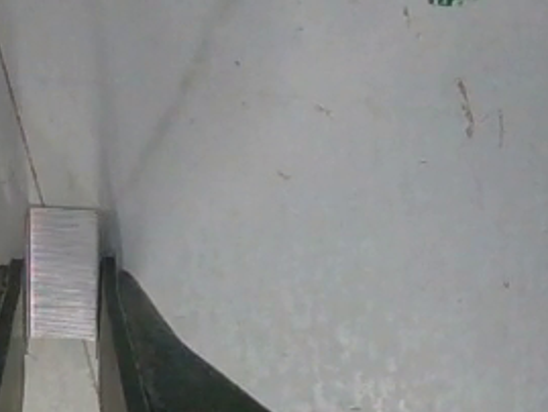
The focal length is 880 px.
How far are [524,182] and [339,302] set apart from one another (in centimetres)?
3.5

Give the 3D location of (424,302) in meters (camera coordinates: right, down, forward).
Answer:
(0.024, 0.016, 0.158)

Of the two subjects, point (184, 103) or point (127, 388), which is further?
point (184, 103)

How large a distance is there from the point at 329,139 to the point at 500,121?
0.084 ft

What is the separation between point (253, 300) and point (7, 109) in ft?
0.175

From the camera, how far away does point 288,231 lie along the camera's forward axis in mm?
148

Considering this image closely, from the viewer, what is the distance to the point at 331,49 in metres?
0.135

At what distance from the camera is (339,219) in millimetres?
149

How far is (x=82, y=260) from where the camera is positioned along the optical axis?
145 millimetres

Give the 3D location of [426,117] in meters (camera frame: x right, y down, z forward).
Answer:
(0.022, -0.014, 0.142)

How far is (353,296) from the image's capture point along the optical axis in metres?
0.156

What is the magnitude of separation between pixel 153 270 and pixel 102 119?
0.029 meters

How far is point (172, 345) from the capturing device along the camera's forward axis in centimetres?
10.6

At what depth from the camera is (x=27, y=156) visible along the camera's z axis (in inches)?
5.35

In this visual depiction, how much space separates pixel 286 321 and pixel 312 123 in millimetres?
37

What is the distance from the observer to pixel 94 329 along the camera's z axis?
0.153m

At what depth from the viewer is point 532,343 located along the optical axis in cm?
16.5

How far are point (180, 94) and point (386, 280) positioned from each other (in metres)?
0.048

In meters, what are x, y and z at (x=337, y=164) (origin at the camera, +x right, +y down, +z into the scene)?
(0.009, -0.007, 0.144)
